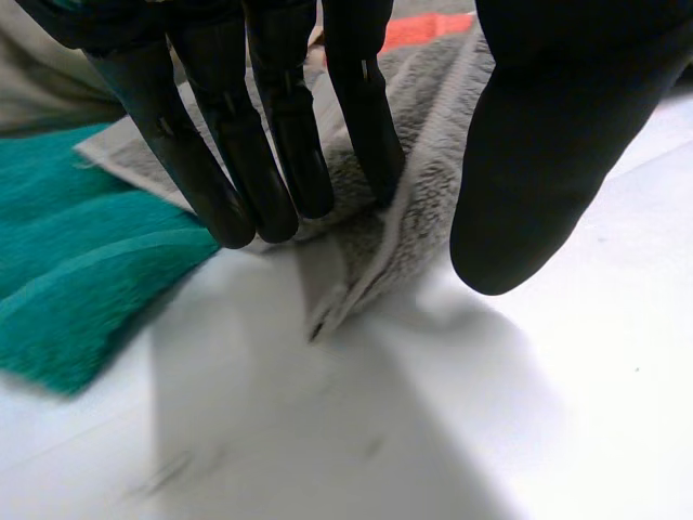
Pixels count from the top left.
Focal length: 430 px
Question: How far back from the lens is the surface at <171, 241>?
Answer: 193 mm

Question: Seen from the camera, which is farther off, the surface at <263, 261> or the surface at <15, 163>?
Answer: The surface at <15, 163>

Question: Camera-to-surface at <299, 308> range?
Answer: 186 mm

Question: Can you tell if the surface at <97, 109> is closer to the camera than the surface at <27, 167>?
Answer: No

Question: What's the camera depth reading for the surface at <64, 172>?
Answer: 240 mm

